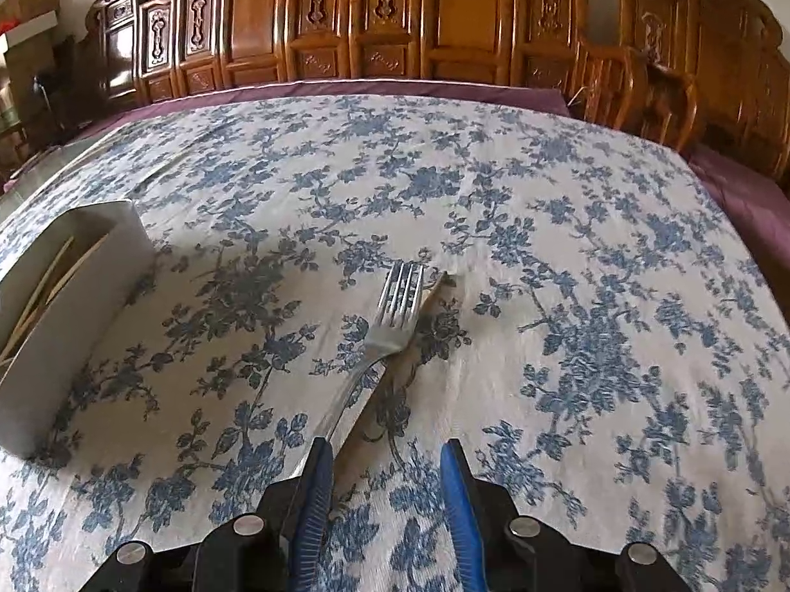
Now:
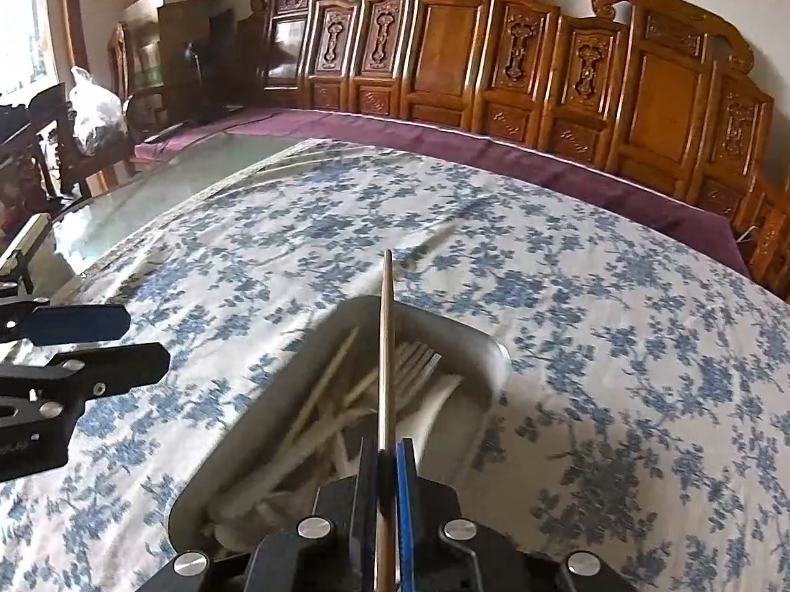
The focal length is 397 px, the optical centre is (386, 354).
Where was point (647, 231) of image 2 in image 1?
[400, 98]
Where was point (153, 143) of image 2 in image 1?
[17, 177]
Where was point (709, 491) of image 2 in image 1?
[390, 272]
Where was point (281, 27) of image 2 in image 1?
[114, 38]
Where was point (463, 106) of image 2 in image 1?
[276, 60]
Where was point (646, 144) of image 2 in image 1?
[456, 43]
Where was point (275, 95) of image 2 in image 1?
[118, 102]
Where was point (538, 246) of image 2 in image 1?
[260, 138]
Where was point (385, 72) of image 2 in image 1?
[204, 51]
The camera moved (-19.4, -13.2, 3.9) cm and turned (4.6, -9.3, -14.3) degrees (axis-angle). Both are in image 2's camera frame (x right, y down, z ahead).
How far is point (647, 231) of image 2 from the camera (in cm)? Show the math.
Match in image 1: (400, 98)
Lens distortion: too large to triangulate
Estimated depth: about 47.1 cm
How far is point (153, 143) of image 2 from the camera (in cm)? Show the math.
Match in image 1: (17, 177)
Lens distortion: too large to triangulate
Estimated depth: about 113.5 cm
